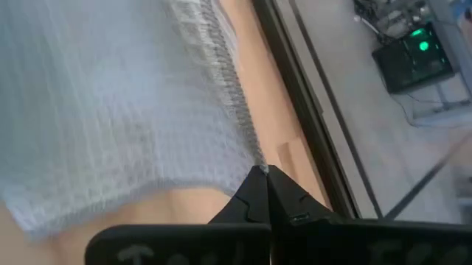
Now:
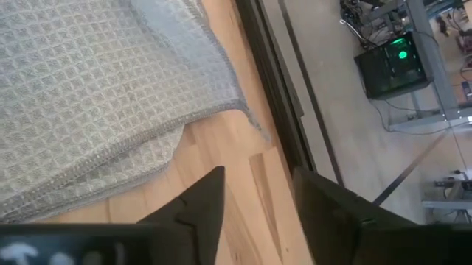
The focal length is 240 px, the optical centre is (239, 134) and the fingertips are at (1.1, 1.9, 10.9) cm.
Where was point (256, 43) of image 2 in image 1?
[277, 47]
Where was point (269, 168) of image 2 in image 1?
[294, 153]
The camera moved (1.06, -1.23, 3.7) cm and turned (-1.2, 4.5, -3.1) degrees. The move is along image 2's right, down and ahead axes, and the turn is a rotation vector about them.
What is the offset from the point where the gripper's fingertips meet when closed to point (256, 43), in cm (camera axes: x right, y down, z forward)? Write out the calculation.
Match in image 1: (277, 47)
Lens distortion: small
Without the rotation = (277, 47) rotated by (1.2, -4.5, 3.1) degrees = (263, 44)
Parallax in x = 263 − 256 = 7 px, too small to triangulate
Estimated depth ≈ 25.4 cm
Right of the camera = (x − centre x) × depth ÷ focal length = (256 − 239) × 25.4 ÷ 240 = 1.8 cm
Down from the camera = (y − centre y) × depth ÷ focal length = (43 − 134) × 25.4 ÷ 240 = -9.6 cm
From the fingertips = (right, down, depth) − fingertips = (1.8, -9.6, 25.4) − (1.1, 1.9, 10.9) = (0.7, -11.5, 14.5) cm
Between the fingers? no
